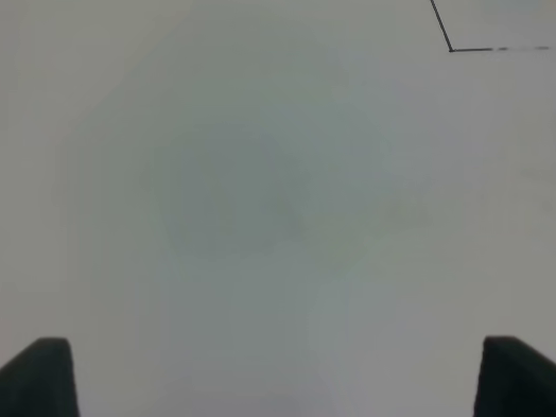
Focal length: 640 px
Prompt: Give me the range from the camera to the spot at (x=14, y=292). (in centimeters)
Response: about 38.1 cm

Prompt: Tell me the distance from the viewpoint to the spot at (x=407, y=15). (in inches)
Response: about 21.8 in

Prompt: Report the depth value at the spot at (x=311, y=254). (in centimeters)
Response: about 40.8 cm

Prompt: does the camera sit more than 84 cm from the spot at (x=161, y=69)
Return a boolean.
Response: false

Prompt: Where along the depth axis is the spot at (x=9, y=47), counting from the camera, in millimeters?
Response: about 504 mm

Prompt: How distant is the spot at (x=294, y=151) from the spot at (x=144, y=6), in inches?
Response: about 7.8 in

